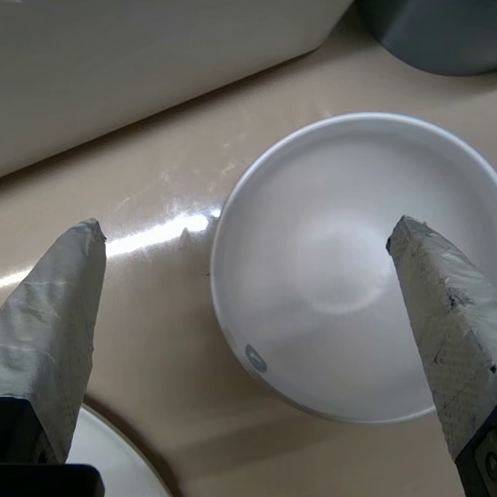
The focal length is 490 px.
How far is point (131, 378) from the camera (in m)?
0.25
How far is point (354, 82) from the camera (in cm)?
23.7
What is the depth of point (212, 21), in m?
0.15
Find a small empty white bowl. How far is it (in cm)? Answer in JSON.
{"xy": [362, 264], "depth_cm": 24.0}
